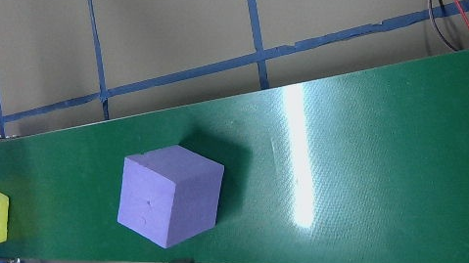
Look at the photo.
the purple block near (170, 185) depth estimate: 34.9 cm.
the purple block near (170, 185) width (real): 8.0 cm.
